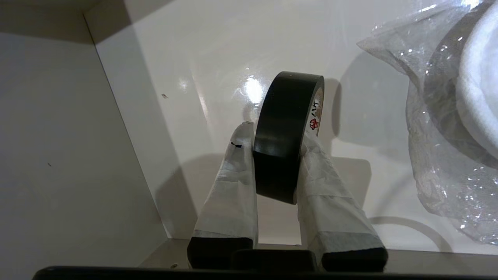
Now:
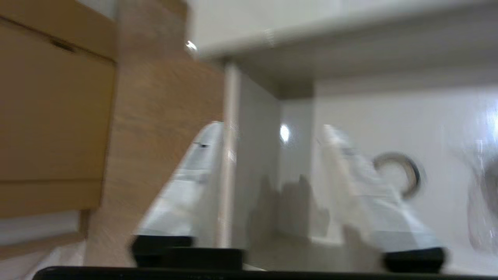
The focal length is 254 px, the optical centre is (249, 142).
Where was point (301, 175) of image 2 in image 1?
[166, 155]
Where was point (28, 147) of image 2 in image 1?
out of view
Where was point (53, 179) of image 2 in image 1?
out of view
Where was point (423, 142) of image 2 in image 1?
[309, 47]
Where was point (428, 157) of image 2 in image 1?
[323, 72]
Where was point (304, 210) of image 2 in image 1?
[189, 202]
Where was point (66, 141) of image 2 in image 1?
out of view
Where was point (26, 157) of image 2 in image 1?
out of view
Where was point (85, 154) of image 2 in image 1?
out of view
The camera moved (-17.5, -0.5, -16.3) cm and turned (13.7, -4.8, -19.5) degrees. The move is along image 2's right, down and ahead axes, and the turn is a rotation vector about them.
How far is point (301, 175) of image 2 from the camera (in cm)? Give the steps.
Same point in image 1: (166, 155)
Lens distortion: small
Without the rotation = (166, 155) rotated by (-13.7, 4.8, 19.5) degrees = (177, 190)
Parallax in x = 177 - 301 = -124 px
Pixels from centre = 177 - 249 = -72 px
Depth = (focal length · move right - pixels from centre · move ahead) / parallax = (254 · (-17.5) - (-72) · (-16.3)) / (-124) = (-4445 - 1173.6) / (-124) = -5618.6 / (-124) = 45.3 cm
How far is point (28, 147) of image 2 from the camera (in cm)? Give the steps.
Same point in image 1: out of view, so can't triangulate
Depth by eye ≈ 113.7 cm
